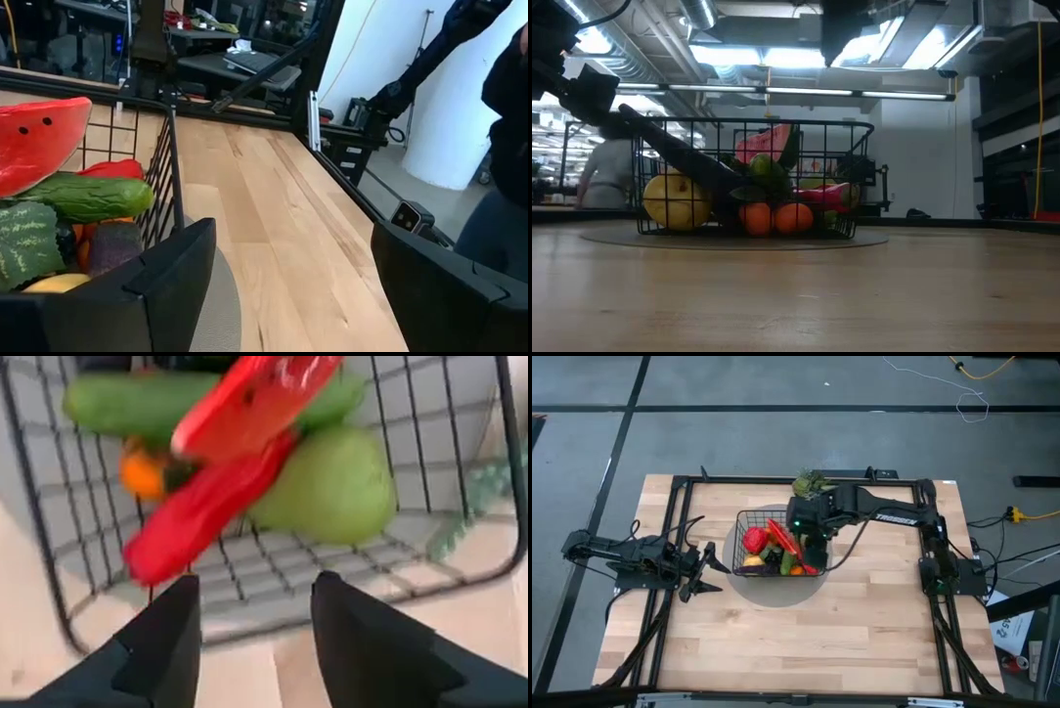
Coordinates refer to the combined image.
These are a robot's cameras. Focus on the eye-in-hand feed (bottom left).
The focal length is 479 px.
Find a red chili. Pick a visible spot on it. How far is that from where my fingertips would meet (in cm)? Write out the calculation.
Where the fingertips would meet: pixel (250, 601), depth ~ 10.9 cm
Red chili: pixel (206, 505), depth ~ 27.6 cm
Forward = object depth - fingertip depth = 27.6 - 10.9 = 16.7 cm
Right of the fingertips ~ -0.9 cm
Down from the fingertips ~ -2.7 cm
Straight-line distance = sqrt(forward**2 + right**2 + down**2) = sqrt(16.7**2 + (-0.9)**2 + (-2.7)**2) = 16.9 cm
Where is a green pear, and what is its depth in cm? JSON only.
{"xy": [324, 482], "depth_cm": 26.4}
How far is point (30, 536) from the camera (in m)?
0.32
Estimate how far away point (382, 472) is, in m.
0.27
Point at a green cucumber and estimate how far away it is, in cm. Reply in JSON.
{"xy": [164, 403], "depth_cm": 25.5}
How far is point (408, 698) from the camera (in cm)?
7.1
